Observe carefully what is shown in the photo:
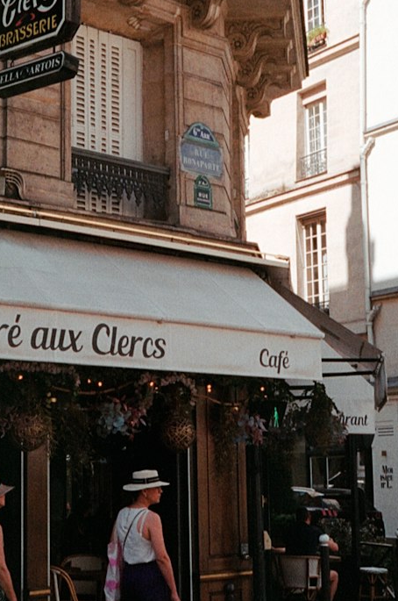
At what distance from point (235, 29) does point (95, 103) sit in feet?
8.10

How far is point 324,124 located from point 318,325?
18.2m

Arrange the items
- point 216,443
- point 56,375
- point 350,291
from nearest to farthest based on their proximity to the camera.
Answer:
point 56,375, point 216,443, point 350,291

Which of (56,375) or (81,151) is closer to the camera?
(56,375)

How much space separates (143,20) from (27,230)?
11.2 ft

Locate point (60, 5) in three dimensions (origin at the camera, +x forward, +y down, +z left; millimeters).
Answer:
(9269, -2336, 1095)

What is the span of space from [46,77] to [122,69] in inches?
121

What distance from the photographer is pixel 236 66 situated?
14141mm

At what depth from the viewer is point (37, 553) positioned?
10014 mm

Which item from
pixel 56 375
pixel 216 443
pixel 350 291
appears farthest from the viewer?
pixel 350 291

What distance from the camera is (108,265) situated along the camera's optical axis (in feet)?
32.9

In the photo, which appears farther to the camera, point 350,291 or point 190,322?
point 350,291

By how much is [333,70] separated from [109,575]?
23.2 metres

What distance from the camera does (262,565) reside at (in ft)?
36.2

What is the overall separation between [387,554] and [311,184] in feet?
53.1

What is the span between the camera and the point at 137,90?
1244 centimetres

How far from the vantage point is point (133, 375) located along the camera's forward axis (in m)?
10.3

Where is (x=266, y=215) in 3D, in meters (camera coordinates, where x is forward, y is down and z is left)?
(32.83, -2.36, -1.86)

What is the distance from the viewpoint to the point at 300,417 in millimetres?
11659

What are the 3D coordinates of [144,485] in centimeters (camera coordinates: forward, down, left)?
(911, 140, 42)

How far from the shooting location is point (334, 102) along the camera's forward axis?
30.3 metres

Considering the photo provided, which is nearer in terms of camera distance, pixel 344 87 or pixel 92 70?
pixel 92 70

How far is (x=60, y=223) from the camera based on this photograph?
984 centimetres
